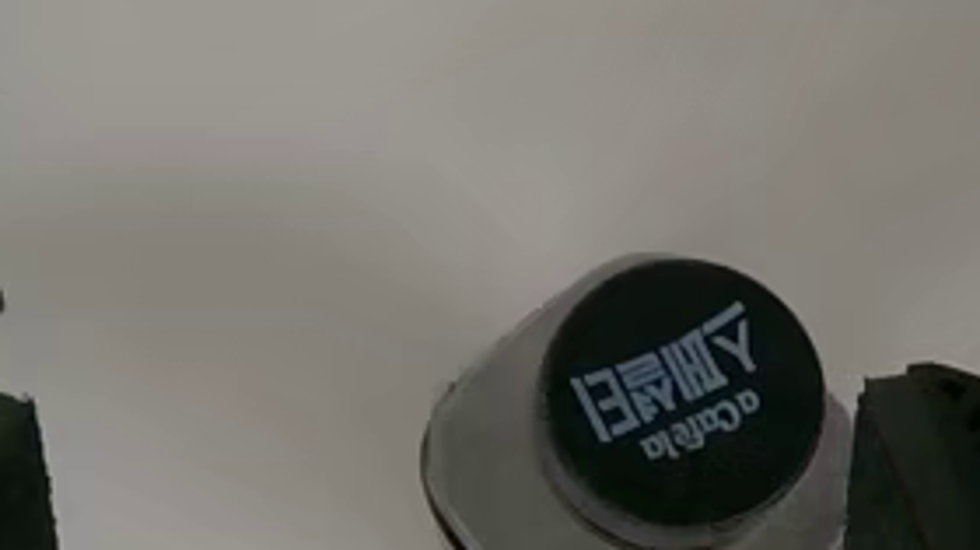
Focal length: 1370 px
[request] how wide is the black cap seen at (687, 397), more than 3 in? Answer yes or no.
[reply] no
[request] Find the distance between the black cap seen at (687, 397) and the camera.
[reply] 184 mm
